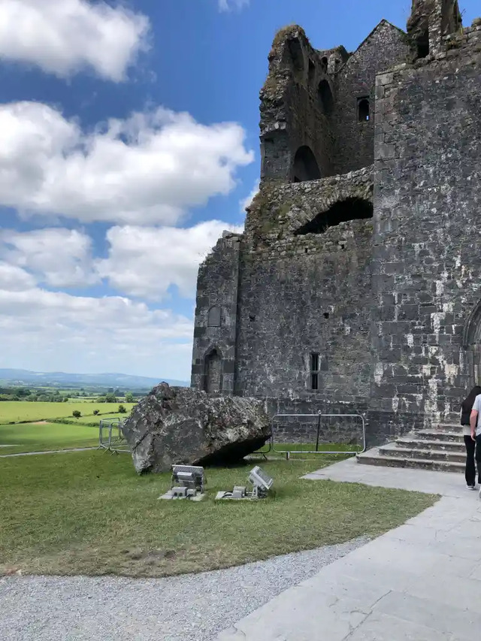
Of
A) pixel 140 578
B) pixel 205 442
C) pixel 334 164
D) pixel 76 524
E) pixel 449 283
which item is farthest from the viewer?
pixel 334 164

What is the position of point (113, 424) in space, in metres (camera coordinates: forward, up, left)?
(14.18, -2.86, 3.48)

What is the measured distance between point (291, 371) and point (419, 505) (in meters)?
10.00

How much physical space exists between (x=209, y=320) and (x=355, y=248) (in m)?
5.73

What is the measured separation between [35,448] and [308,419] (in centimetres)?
867

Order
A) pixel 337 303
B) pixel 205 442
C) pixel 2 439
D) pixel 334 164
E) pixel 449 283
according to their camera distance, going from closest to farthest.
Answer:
pixel 205 442, pixel 449 283, pixel 337 303, pixel 2 439, pixel 334 164

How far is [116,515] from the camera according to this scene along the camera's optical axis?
611cm

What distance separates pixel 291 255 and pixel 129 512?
1198 cm

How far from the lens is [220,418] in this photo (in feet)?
31.6

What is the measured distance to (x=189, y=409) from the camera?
9516 millimetres

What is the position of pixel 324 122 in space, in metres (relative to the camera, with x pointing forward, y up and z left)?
(23.28, 8.91, -3.76)

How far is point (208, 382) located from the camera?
1814cm

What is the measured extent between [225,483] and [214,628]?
4.66m

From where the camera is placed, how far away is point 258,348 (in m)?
17.2

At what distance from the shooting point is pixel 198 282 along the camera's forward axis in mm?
18766

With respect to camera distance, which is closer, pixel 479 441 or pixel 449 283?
pixel 479 441

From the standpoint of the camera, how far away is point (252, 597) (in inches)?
147

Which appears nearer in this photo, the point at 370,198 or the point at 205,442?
the point at 205,442

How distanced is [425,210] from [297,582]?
1044 centimetres

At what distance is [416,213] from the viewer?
12531 millimetres

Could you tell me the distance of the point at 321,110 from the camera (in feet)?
75.7

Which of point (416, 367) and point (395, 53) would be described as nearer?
point (416, 367)

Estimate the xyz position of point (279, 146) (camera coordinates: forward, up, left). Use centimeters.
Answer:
(1944, 654, -145)
